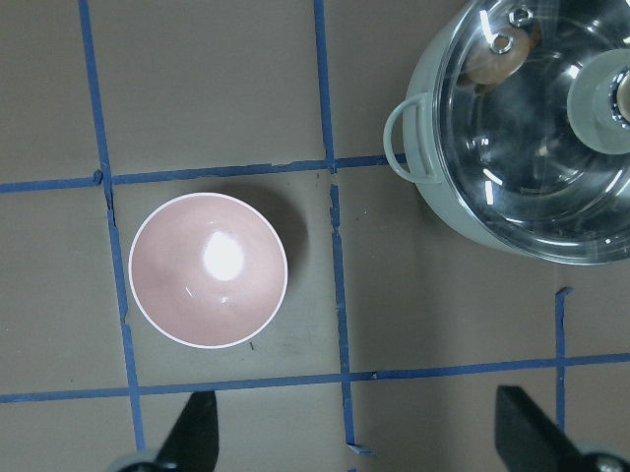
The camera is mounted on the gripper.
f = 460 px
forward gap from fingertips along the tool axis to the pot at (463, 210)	21.1 centimetres
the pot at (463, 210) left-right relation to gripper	right
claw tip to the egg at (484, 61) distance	34.4 centimetres
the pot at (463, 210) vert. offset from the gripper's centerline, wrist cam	up: 5.5 centimetres
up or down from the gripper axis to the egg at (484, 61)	up
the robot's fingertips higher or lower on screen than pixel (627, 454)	higher
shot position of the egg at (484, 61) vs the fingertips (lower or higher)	higher
